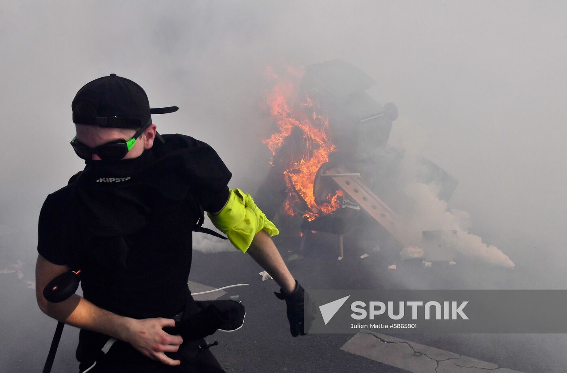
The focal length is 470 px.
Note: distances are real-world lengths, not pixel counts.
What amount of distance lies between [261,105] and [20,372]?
16.7 ft

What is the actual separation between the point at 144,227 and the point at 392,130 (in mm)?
7627

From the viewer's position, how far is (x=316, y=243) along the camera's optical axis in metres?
6.48

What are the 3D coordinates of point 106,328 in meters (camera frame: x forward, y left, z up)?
(1.57, 0.60, -0.48)

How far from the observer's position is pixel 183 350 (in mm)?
1652

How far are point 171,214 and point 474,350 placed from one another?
3368mm

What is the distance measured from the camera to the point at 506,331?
4297mm

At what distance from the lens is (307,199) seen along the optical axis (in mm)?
6531

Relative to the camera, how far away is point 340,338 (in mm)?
4191

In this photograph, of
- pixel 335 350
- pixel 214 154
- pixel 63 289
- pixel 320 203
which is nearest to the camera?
pixel 63 289

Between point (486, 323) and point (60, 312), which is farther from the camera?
point (486, 323)

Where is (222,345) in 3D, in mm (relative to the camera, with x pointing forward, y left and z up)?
(4223, 549, -1439)

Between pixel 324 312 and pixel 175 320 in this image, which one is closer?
pixel 175 320

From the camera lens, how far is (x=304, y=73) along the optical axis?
24.0 feet

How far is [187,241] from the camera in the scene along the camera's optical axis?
5.82 feet

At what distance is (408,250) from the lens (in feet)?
20.0

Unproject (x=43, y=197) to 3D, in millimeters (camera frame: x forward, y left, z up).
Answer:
(8844, 4547, -200)

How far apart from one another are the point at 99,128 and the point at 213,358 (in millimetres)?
973

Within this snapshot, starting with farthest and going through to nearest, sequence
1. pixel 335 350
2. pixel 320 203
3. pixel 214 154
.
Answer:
1. pixel 320 203
2. pixel 335 350
3. pixel 214 154

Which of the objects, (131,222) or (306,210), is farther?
(306,210)

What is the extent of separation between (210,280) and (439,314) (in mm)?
2640

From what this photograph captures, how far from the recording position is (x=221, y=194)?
1771 mm

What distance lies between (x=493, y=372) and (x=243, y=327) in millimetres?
2195
